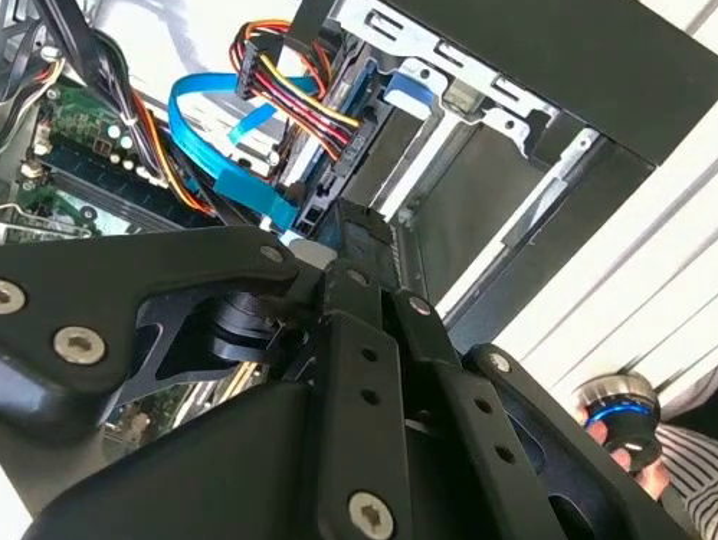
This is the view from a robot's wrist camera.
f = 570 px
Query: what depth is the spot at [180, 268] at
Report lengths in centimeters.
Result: Approx. 9.6 centimeters.
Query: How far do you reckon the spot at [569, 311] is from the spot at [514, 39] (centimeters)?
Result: Approx. 31.6 centimeters.
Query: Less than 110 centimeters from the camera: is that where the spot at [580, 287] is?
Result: Yes.
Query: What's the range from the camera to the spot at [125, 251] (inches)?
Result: Approx. 3.6 inches.
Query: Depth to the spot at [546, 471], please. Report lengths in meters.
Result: Approx. 0.111 meters.
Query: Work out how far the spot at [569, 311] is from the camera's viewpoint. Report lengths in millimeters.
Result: Approx. 452 millimeters.
